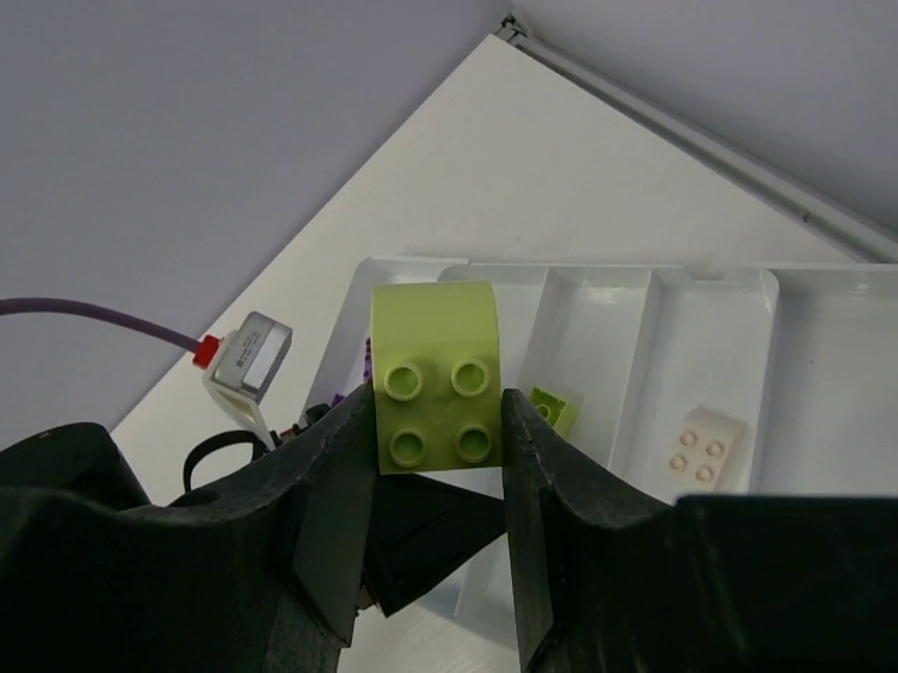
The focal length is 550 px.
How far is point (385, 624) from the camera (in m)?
0.421
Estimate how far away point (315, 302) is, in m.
0.623
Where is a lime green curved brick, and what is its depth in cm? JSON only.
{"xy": [435, 358], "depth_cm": 13.2}
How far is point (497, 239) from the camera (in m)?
0.511
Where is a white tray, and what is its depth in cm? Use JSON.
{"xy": [828, 351], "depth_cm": 33.0}
